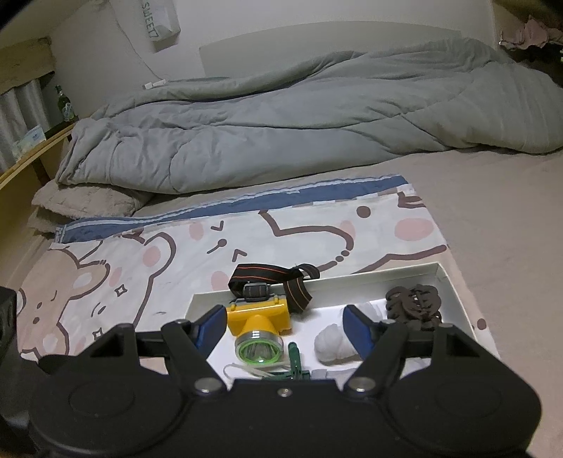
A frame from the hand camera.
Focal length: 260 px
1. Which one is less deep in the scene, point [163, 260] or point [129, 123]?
point [163, 260]
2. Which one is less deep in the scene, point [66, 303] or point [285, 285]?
point [285, 285]
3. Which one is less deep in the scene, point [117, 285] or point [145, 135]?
point [117, 285]
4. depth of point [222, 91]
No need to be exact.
approximately 76 cm
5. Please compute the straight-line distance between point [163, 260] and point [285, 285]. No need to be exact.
approximately 27 cm
